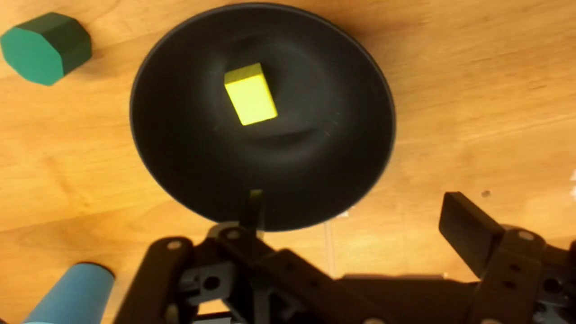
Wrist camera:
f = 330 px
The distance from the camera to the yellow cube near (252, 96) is 23.9 cm.
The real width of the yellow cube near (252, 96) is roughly 2.9 cm.
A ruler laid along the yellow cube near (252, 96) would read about 4.2 cm.
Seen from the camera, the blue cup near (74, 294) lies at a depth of 37.2 cm.
